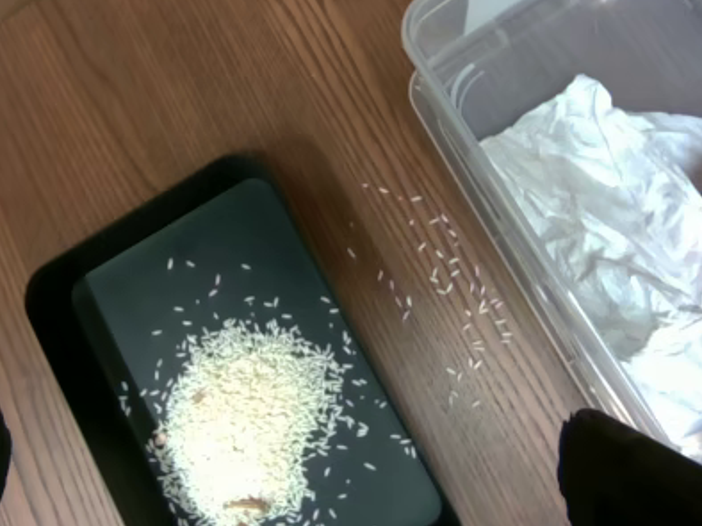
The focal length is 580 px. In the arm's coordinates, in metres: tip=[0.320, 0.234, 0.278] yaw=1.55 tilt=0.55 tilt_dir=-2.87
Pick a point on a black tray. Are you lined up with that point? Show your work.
Black tray: at (104, 291)
Spot straight below the gripper: (361, 311)
Error right in the picture: about -0.180 m
Error up in the picture: about 0.010 m
Picture right, in the arm's axes = (cos(yaw), sin(yaw)) = (cos(1.55), sin(1.55)) = (0.021, 1.000)
Picture up, in the arm's axes = (-sin(yaw), cos(yaw)) = (-1.000, 0.021)
Move = error right * picture right + error up * picture up = -0.180 * (0.021, 1.000) + 0.010 * (-1.000, 0.021) = (-0.014, -0.180) m
New position = tip + move = (0.320, 0.234) + (-0.014, -0.180) = (0.306, 0.054) m
Length of the move = sqrt((-0.014)^2 + (-0.180)^2) = 0.181 m
Lined up (within 0.02 m)? 0.181 >= 0.02, so no
